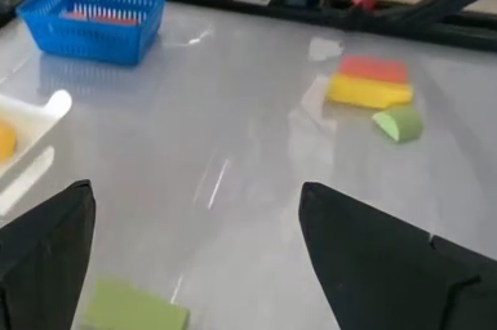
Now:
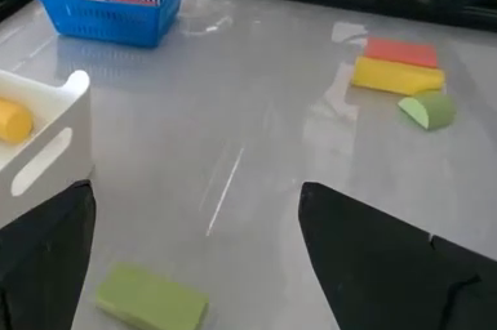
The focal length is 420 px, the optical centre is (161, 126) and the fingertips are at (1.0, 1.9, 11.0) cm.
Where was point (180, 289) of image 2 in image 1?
[162, 303]
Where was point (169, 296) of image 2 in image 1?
[152, 310]
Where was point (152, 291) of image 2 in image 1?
[135, 306]
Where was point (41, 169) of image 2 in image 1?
[25, 188]
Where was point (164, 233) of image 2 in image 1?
[149, 248]
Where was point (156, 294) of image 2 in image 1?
[139, 309]
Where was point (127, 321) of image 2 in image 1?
out of view
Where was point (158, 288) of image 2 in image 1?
[140, 302]
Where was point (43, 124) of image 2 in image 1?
[26, 144]
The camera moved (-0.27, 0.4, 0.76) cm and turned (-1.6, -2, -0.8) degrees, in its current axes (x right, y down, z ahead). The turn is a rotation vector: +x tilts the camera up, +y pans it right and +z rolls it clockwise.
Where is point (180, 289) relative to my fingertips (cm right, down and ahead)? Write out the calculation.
Same point in image 1: (162, 303)
Lens distortion: small
Without the rotation = (162, 303) rotated by (1.6, 2, 0.8) degrees = (174, 290)
Disparity in x = 174 − 180 = -6 px, too small to triangulate
Depth by eye ≈ 25.0 cm
Right of the camera = (x − centre x) × depth / focal length = (180 − 161) × 25.0 / 420 = 1.1 cm
Down from the camera = (y − centre y) × depth / focal length = (289 − 126) × 25.0 / 420 = 9.7 cm
From the fingertips = (right, down, depth) − fingertips = (1.1, 9.7, 25.0) − (1.0, 1.9, 11.0) = (0.1, 7.8, 14.0) cm
Is that point where the fingertips would close? no
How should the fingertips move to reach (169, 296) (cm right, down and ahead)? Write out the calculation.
Same point in image 1: (152, 310)
Lens distortion: small
Without the rotation = (152, 310) rotated by (1.6, 2, 0.8) degrees = (164, 296)
Disparity in x = 164 − 169 = -5 px, too small to triangulate
Depth by eye ≈ 24.6 cm
Right of the camera = (x − centre x) × depth / focal length = (169 − 161) × 24.6 / 420 = 0.5 cm
Down from the camera = (y − centre y) × depth / focal length = (296 − 126) × 24.6 / 420 = 10.0 cm
From the fingertips = (right, down, depth) − fingertips = (0.5, 10.0, 24.6) − (1.0, 1.9, 11.0) = (-0.5, 8.1, 13.6) cm
Is that point where the fingertips would close? no
